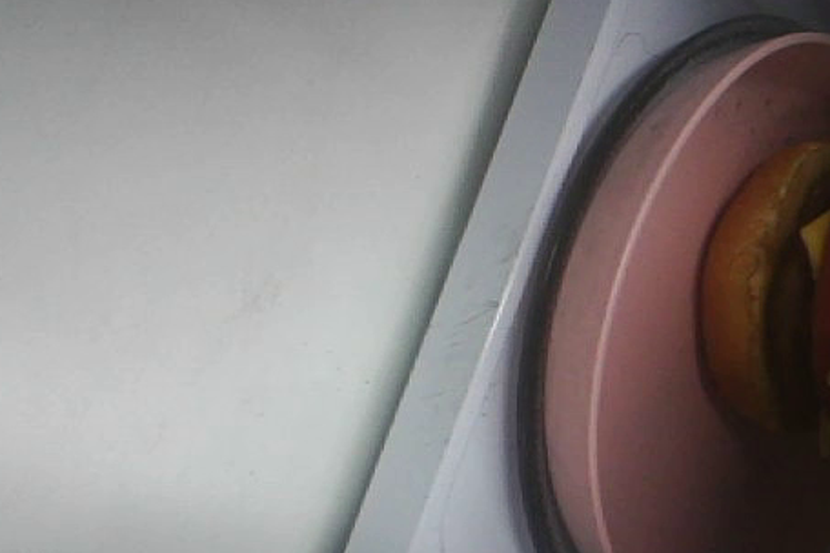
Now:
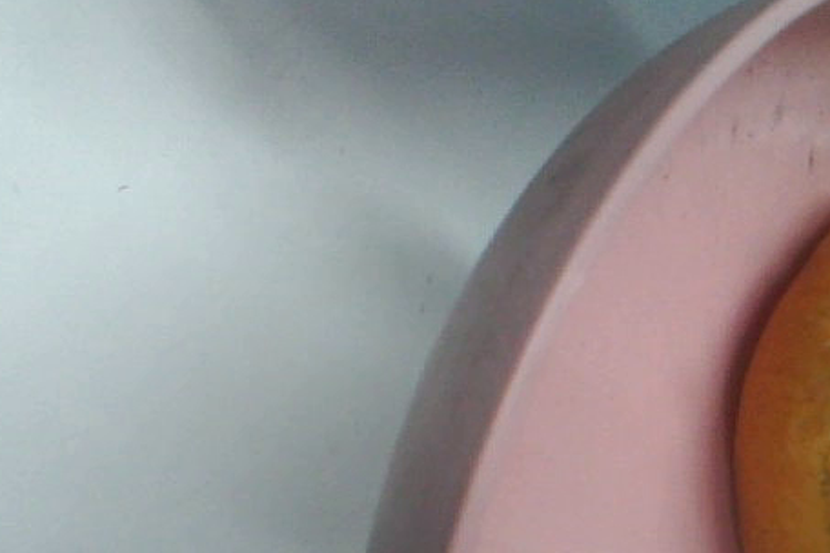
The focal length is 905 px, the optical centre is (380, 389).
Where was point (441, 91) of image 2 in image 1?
out of view
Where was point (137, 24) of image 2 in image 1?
out of view
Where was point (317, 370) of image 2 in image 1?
out of view
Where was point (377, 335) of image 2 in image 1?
out of view
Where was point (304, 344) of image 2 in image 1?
out of view
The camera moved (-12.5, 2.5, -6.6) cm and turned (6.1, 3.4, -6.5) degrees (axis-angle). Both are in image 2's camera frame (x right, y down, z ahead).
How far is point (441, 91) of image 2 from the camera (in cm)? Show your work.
In image 1: out of view, so can't triangulate
Depth ≈ 29.0 cm
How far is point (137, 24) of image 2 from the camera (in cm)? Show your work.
In image 1: out of view, so can't triangulate
Depth ≈ 22.5 cm
